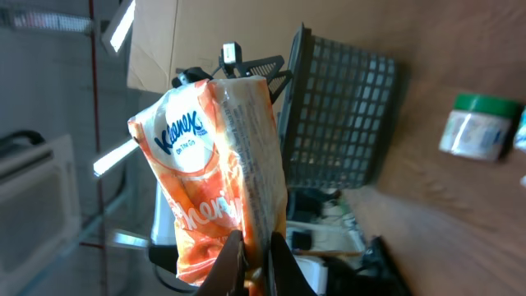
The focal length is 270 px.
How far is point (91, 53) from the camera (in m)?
2.904
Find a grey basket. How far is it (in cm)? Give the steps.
Location: (340, 89)
Endpoints: (310, 186), (348, 45)
Size in pixels = sqrt((348 - 310)**2 + (186 - 45)**2) = 146 px
Physical size ~ 35.8 cm
Depth = focal length * physical size / size in pixels = 270 * 35.8 / 146 = 66.2 cm
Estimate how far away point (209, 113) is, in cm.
8.0
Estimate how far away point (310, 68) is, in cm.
61.2
